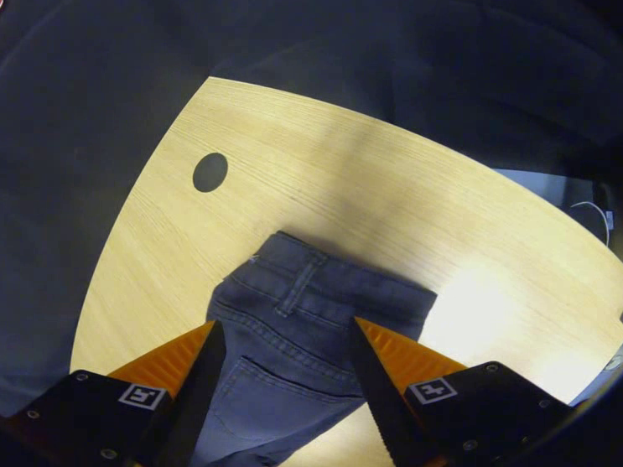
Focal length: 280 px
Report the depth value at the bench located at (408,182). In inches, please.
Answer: approximately 8.8in
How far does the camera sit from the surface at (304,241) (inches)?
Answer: approximately 9.5in
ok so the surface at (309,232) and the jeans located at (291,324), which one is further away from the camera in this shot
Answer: the surface at (309,232)
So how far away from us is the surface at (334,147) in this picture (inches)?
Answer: approximately 10.0in
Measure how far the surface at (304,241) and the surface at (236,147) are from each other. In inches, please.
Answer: approximately 6.1in
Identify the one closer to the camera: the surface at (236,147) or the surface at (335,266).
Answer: the surface at (335,266)
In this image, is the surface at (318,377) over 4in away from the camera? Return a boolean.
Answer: true
